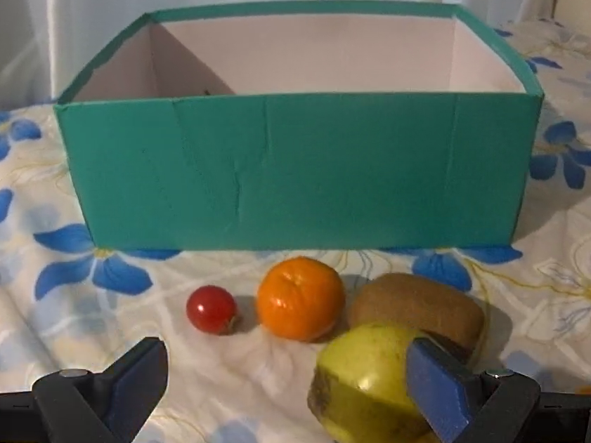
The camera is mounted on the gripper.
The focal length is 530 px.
As the camera sees it, on which side, left or right, is the small red tomato located at (210,309) free to be touched without a sideways swipe also catching the small orange fruit located at (300,300)?
Left
If someone behind the camera can't find the small orange fruit located at (300,300), should I say check to the left or right of the small red tomato located at (210,309)?
Right
